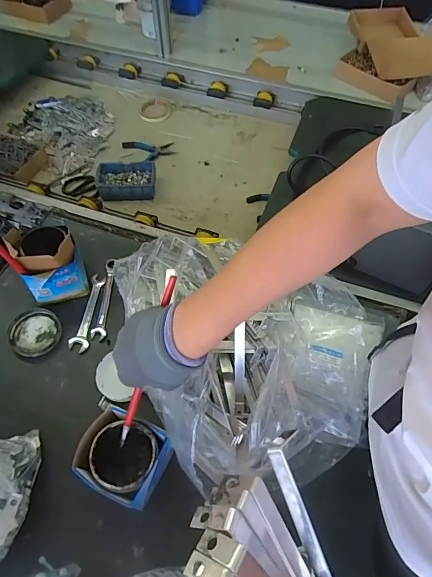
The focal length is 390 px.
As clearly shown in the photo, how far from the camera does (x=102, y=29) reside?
127.7 cm

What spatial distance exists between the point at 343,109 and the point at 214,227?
52.0 centimetres

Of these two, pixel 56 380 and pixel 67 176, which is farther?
pixel 67 176

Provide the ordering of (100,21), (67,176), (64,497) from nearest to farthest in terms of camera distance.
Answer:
(64,497), (67,176), (100,21)

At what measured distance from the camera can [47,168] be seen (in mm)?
1040

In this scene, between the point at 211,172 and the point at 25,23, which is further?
the point at 25,23

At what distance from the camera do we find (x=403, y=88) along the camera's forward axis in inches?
41.94

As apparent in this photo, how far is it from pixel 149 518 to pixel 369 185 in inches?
20.42

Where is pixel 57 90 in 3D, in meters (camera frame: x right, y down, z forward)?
(-0.504, -0.629, 1.242)

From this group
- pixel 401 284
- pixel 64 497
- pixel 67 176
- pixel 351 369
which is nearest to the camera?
pixel 64 497

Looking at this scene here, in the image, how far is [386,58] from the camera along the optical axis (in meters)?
1.168

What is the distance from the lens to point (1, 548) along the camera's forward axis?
0.491 m

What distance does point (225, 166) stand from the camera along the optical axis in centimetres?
105.2

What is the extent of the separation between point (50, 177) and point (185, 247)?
1.684ft

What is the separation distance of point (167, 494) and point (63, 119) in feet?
3.411

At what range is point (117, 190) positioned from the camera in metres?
0.953

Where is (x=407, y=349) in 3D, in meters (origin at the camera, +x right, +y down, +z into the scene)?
(0.218, 0.069, 0.442)

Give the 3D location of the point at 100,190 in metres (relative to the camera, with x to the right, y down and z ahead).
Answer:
(-0.281, -0.240, 0.954)

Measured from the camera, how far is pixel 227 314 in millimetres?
386

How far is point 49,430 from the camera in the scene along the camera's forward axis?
624 millimetres

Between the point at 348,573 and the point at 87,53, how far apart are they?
1.466 m

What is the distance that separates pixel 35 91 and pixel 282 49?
31.67 inches

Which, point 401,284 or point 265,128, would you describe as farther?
point 265,128
